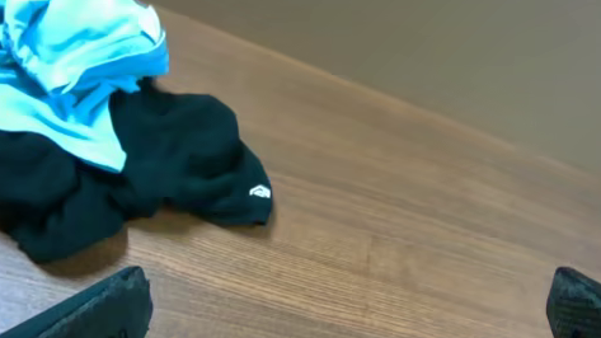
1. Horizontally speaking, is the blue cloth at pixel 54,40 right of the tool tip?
No.
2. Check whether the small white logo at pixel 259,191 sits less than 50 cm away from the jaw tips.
Yes.
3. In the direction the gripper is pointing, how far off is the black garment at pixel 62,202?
15 cm.
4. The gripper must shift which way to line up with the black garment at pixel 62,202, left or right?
Left.
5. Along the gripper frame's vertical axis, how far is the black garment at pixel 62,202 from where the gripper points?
8 cm down.
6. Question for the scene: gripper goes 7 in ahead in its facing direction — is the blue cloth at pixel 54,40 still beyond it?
Yes.
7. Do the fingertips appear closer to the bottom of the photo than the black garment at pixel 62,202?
Yes.
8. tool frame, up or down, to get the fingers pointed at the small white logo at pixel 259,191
Down.
